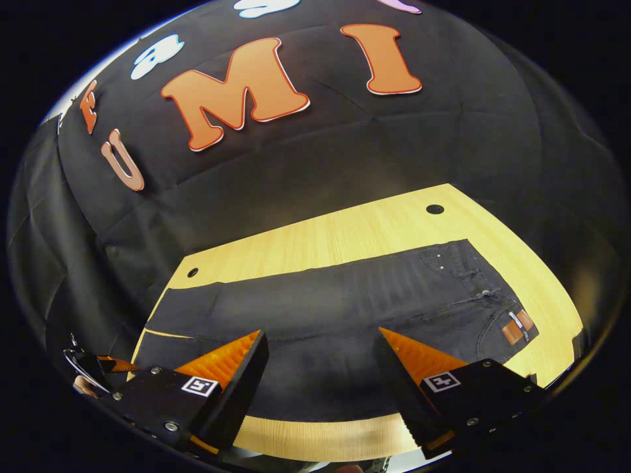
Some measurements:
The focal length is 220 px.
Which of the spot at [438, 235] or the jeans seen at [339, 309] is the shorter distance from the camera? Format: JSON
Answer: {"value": "jeans seen at [339, 309]"}
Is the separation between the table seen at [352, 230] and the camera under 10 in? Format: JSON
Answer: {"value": false}
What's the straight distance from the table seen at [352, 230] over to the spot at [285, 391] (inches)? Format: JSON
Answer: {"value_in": 18.3}
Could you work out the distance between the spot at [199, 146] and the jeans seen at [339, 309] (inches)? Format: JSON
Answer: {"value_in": 22.7}
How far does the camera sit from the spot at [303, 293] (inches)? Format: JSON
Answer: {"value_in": 16.6}
